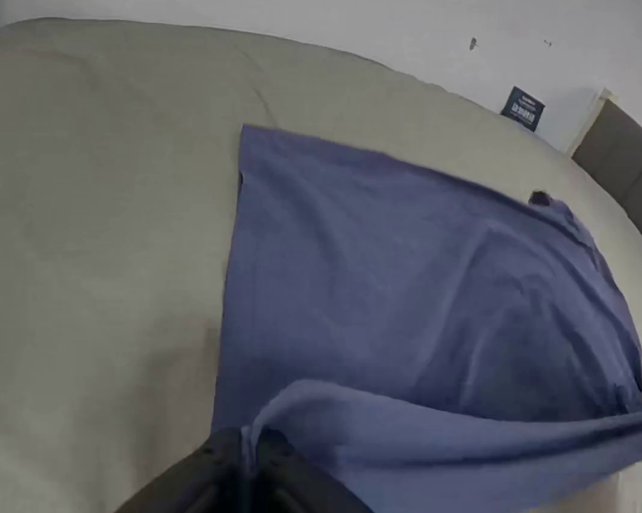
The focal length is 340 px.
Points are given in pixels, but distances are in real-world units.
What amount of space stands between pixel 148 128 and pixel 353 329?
0.976ft

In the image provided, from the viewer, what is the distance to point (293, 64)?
63.9 centimetres

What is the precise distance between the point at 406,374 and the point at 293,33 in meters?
0.98

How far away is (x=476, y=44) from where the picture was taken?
923 millimetres

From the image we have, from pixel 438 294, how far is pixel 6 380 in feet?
1.08

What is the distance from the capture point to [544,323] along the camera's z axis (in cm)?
32.7

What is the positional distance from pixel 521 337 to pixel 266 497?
0.30m

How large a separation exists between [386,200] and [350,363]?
0.625 ft

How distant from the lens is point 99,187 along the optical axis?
0.815 feet

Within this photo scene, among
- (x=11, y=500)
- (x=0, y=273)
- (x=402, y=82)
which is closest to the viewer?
(x=11, y=500)

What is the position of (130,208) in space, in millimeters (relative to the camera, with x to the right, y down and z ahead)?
(-150, -42, 244)

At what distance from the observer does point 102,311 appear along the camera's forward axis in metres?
0.18

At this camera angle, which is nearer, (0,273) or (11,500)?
(11,500)

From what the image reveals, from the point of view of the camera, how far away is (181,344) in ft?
0.62

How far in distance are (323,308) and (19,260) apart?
22.9cm

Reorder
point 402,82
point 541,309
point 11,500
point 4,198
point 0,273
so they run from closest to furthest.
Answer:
point 11,500
point 0,273
point 4,198
point 541,309
point 402,82

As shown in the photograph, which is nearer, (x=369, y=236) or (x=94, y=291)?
(x=94, y=291)

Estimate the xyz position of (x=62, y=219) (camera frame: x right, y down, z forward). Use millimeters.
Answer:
(-200, -34, 215)

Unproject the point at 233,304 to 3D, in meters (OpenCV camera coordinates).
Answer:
(-0.058, 0.032, 0.220)

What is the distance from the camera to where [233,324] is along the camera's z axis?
0.21 meters

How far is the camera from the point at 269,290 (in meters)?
0.24

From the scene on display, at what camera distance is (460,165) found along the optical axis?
519mm
